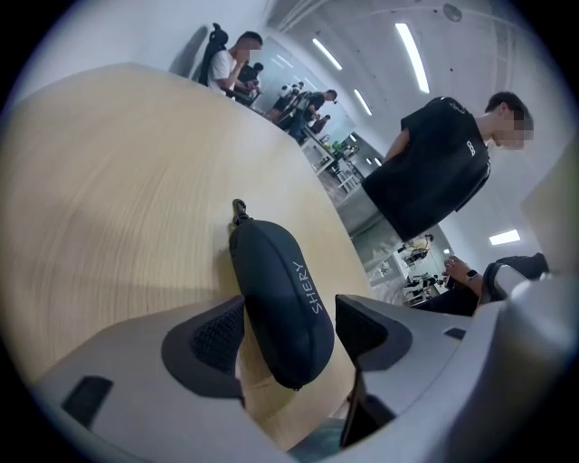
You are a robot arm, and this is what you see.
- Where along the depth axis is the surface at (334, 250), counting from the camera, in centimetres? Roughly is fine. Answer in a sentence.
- The scene depth at the surface at (334, 250) is 31 centimeters.
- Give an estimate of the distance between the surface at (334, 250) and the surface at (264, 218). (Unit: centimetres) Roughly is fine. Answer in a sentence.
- The distance of the surface at (334, 250) from the surface at (264, 218) is about 19 centimeters.
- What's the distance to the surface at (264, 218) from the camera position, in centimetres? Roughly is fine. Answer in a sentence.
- The surface at (264, 218) lies at roughly 21 centimeters from the camera.
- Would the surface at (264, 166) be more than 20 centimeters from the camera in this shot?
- Yes
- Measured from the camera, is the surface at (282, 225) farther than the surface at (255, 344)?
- Yes
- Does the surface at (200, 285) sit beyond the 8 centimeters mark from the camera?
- Yes
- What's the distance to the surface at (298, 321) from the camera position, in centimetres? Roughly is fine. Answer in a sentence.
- From where the picture was taken, the surface at (298, 321) is about 9 centimeters away.
